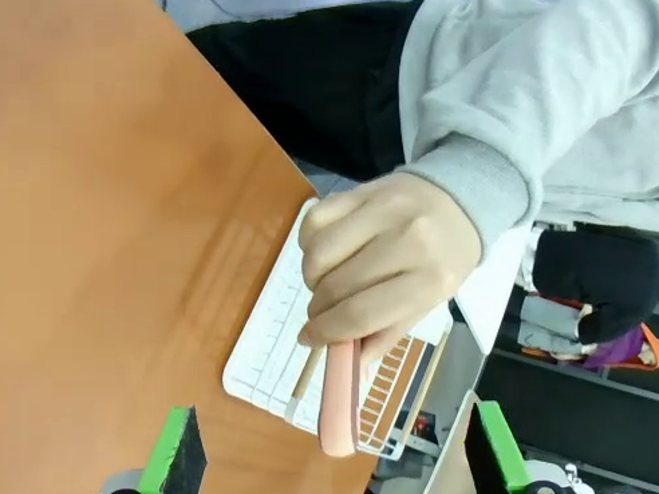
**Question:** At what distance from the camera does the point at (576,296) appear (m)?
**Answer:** 2.220 meters

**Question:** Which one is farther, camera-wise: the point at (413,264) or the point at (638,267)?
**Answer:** the point at (638,267)

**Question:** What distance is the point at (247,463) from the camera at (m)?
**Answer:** 0.707 meters

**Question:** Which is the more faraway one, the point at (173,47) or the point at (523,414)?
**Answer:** the point at (523,414)

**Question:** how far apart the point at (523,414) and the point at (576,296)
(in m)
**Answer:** 2.804 meters

